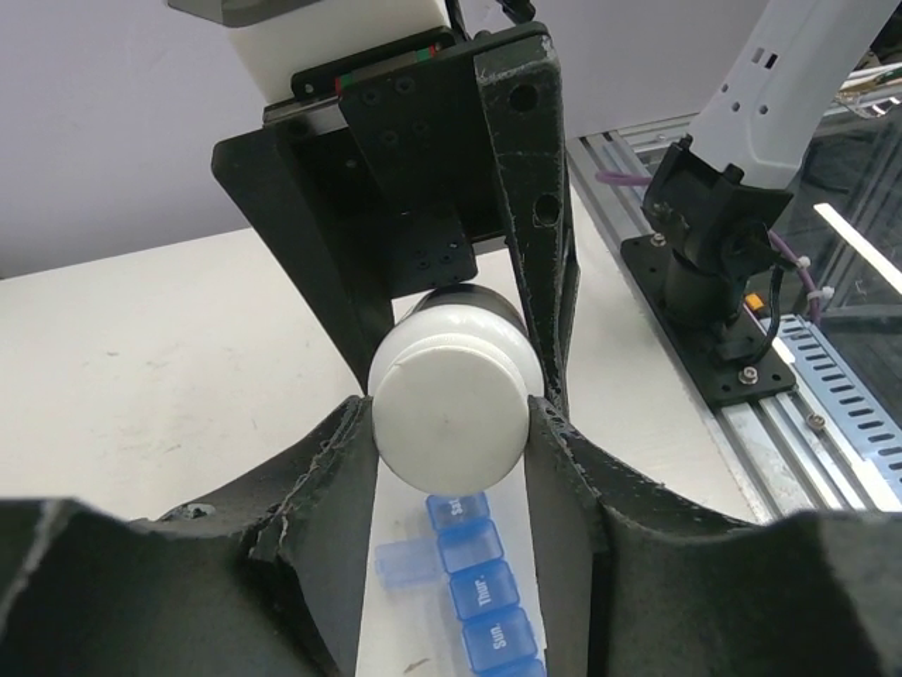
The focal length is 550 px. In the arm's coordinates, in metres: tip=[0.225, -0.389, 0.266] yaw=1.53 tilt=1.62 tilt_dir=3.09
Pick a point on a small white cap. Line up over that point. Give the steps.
Small white cap: at (455, 373)
Spot straight below the gripper: (451, 410)
Gap right in the picture ≈ 0.004 m
Gap up in the picture ≈ -0.004 m
Picture right, in the arm's axes = (cos(yaw), sin(yaw)) = (cos(1.53), sin(1.53)) = (0.041, 0.999)
Picture up, in the arm's axes = (-sin(yaw), cos(yaw)) = (-0.999, 0.041)
Move = gap right × picture right + gap up × picture up = 0.004 × (0.041, 0.999) + (-0.004) × (-0.999, 0.041) = (0.004, 0.004) m
New position = tip + move = (0.225, -0.389) + (0.004, 0.004) = (0.229, -0.385) m
Length of the move = √(0.004² + 0.004²) = 0.006 m
Lined up already (within 0.02 m)? 0.006 < 0.02, so yes
